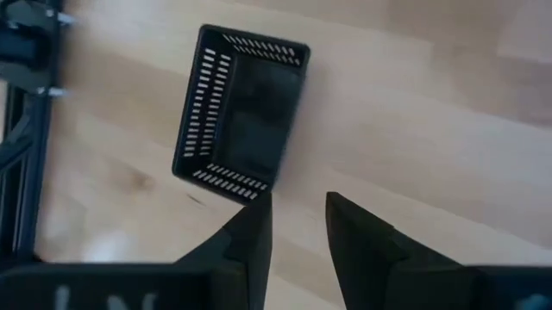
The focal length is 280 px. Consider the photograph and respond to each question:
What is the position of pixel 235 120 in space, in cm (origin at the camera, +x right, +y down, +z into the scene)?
(-4.6, -4.1, 32.9)

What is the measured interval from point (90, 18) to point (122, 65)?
9.1 centimetres

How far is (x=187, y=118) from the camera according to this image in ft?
0.946

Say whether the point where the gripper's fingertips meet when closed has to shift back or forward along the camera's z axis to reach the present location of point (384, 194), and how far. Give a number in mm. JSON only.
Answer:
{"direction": "forward", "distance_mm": 170}

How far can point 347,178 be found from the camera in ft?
0.954

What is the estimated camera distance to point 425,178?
0.868 ft

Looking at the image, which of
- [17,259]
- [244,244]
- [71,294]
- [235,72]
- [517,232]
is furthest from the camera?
[17,259]

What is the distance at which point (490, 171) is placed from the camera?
24.5 cm

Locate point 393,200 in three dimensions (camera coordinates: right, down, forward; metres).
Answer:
(0.118, 0.045, 0.276)

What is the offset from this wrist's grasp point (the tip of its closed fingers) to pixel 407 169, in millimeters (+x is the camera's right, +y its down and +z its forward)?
(118, -5, 160)

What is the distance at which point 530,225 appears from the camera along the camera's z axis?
0.785ft

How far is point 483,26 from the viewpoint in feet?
0.775

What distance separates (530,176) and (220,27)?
0.304 meters

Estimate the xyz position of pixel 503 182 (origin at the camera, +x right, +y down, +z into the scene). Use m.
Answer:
(0.201, 0.024, 0.243)

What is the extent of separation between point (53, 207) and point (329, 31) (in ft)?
1.696

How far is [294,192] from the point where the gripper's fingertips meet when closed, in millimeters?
205

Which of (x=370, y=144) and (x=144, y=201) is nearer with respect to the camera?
(x=370, y=144)

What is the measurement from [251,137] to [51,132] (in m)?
0.361

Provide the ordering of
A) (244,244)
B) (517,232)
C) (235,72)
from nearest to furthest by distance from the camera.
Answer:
(244,244)
(517,232)
(235,72)

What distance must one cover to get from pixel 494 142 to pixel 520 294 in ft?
0.868

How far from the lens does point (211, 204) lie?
1.164 feet

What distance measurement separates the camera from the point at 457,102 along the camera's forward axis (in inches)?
9.79

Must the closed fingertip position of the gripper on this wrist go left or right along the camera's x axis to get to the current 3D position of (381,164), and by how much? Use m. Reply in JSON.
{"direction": "right", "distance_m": 0.096}

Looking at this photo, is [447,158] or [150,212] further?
[150,212]

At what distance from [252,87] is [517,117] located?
0.249m

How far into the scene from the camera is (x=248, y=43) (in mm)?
275

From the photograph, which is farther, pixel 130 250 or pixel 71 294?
pixel 130 250
